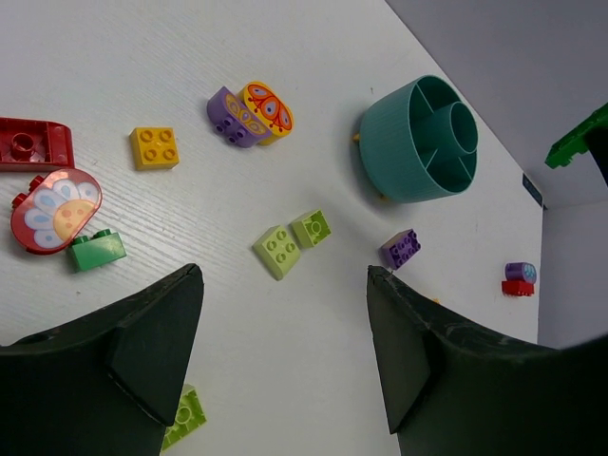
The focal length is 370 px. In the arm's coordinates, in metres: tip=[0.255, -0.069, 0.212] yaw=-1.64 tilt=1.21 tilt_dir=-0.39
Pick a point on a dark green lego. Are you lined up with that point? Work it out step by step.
Dark green lego: at (573, 144)
Going straight down, the gripper lands at: (133, 292)
Offset right in the picture ~ 0.232 m
Offset up in the picture ~ 0.107 m
Picture right, in the arm's axes = (cos(yaw), sin(yaw)) = (cos(-1.64), sin(-1.64)) = (-0.069, -0.998)
Picture up, in the arm's axes = (-sin(yaw), cos(yaw)) = (0.998, -0.069)
Move = offset right * picture right + offset up * picture up = 0.232 * (-0.069, -0.998) + 0.107 * (0.998, -0.069) = (0.091, -0.239) m
Target = tip + move = (0.255, -0.069) + (0.091, -0.239) = (0.346, -0.308) m
Length of the move = sqrt(0.091**2 + (-0.239)**2) = 0.256 m
Lined up (within 0.02 m)? 0.256 >= 0.02, so no
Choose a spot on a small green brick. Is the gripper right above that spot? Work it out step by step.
Small green brick: at (277, 249)
Going straight down, the gripper lands at: (133, 292)
Offset right in the picture ~ 0.128 m
Offset up in the picture ~ 0.046 m
Picture right, in the arm's axes = (cos(yaw), sin(yaw)) = (cos(-1.64), sin(-1.64)) = (-0.069, -0.998)
Picture up, in the arm's axes = (-sin(yaw), cos(yaw)) = (0.998, -0.069)
Move = offset right * picture right + offset up * picture up = 0.128 * (-0.069, -0.998) + 0.046 * (0.998, -0.069) = (0.037, -0.131) m
Target = tip + move = (0.255, -0.069) + (0.037, -0.131) = (0.292, -0.200) m
Length of the move = sqrt(0.037**2 + (-0.131)**2) = 0.136 m
Lined up (within 0.02 m)? 0.136 >= 0.02, so no
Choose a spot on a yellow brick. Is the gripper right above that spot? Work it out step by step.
Yellow brick: at (155, 147)
Going straight down, the gripper lands at: (133, 292)
Offset right in the picture ~ 0.001 m
Offset up in the picture ~ 0.118 m
Picture right, in the arm's axes = (cos(yaw), sin(yaw)) = (cos(-1.64), sin(-1.64)) = (-0.069, -0.998)
Picture up, in the arm's axes = (-sin(yaw), cos(yaw)) = (0.998, -0.069)
Move = offset right * picture right + offset up * picture up = 0.001 * (-0.069, -0.998) + 0.118 * (0.998, -0.069) = (0.118, -0.009) m
Target = tip + move = (0.255, -0.069) + (0.118, -0.009) = (0.373, -0.078) m
Length of the move = sqrt(0.118**2 + (-0.009)**2) = 0.118 m
Lined up (within 0.02 m)? 0.118 >= 0.02, so no
